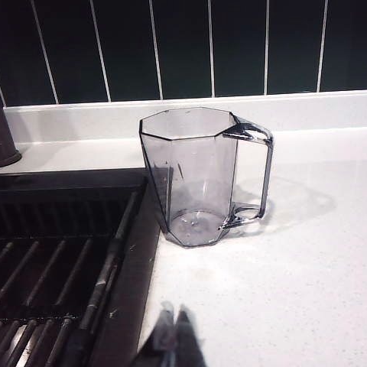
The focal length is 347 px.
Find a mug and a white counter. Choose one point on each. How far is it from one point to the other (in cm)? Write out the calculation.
Mug: at (200, 176), depth ≈ 26.4 cm
White counter: at (341, 253), depth ≈ 28.3 cm
Difference in the image plane ≈ 13.0 cm
Depth difference = 28.3 − 26.4 = 1.9 cm
Straight-line distance = √(difference in the image plane² + depth difference²) = √(13.0² + 1.9²) = 13.1 cm
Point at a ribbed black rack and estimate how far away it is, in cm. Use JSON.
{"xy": [28, 283], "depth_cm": 35.8}
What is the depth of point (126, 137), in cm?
53.3
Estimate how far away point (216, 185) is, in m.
0.273
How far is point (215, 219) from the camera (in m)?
0.287
